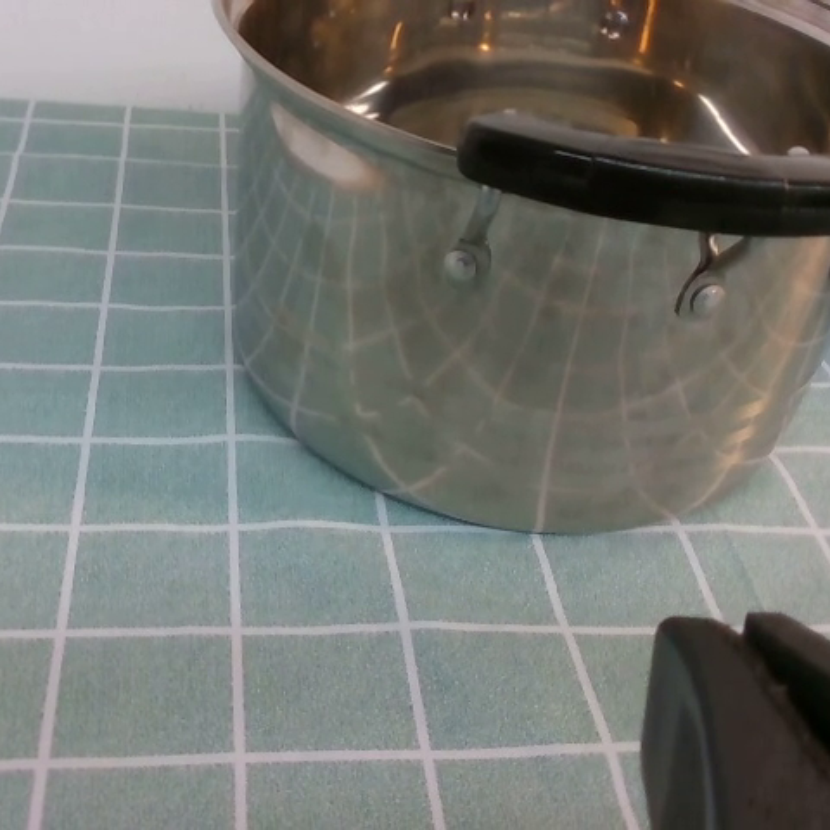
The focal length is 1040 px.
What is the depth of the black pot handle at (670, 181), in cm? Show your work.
Actual span ~ 1.2 cm
Edges: (665, 225), (676, 144)
Apparent span = sqrt((676 - 665)**2 + (225 - 144)**2) = 82 px
Depth = focal length * actual span / apparent span = 1040 * 1.2 / 82 = 15.2 cm
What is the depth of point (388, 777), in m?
0.211
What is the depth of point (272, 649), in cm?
23.2
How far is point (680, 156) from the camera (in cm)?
16.0
